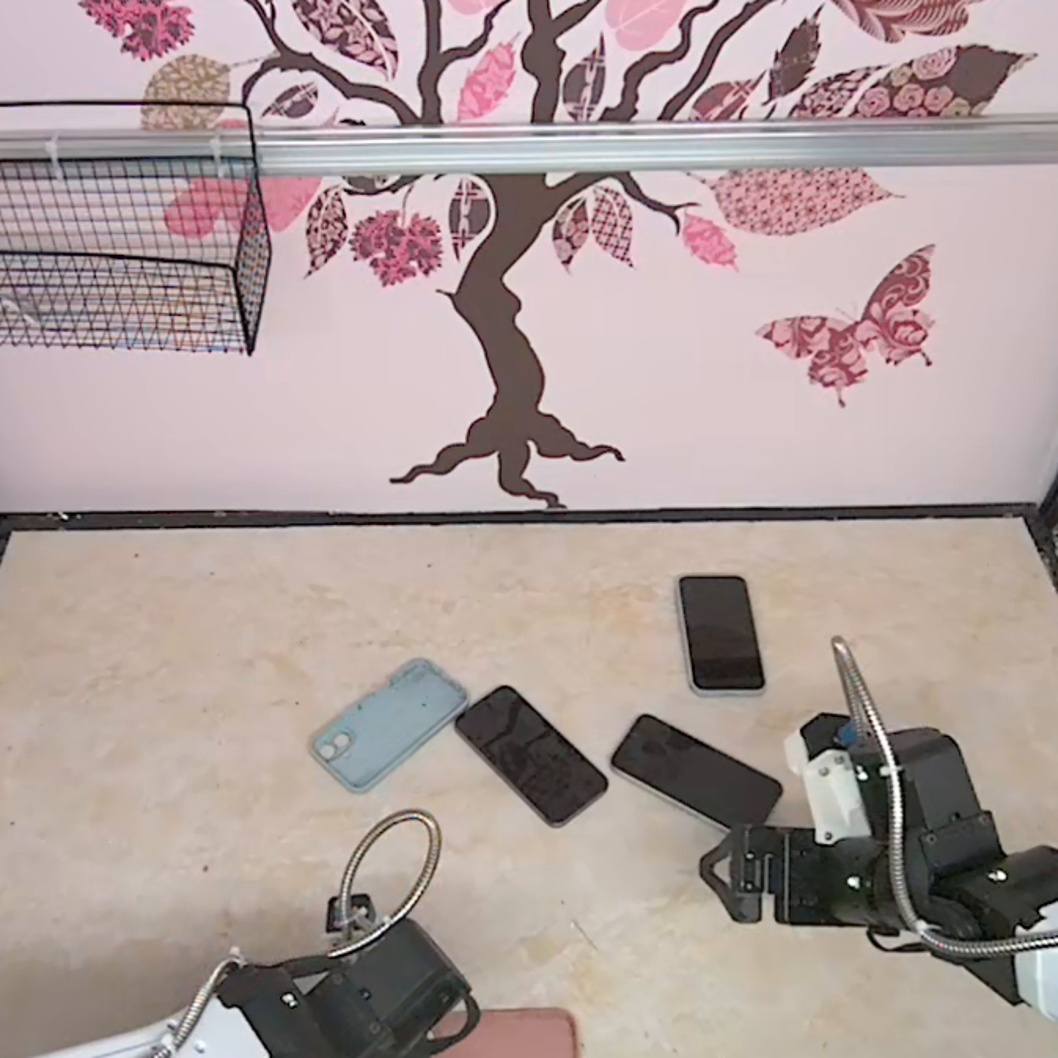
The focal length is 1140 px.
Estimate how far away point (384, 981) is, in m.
0.670
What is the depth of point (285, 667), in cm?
110.8
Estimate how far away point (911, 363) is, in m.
1.162
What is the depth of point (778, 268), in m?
1.069
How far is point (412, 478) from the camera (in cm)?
124.4
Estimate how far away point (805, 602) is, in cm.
116.6
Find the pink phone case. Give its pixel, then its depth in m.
(720, 648), 1.140 m
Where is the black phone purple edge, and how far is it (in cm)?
(554, 791), 100.1 cm
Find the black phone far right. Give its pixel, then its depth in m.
(706, 780), 1.036 m
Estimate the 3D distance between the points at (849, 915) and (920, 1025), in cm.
20.0
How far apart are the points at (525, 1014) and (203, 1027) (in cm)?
37.4
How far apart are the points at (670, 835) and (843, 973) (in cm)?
17.7
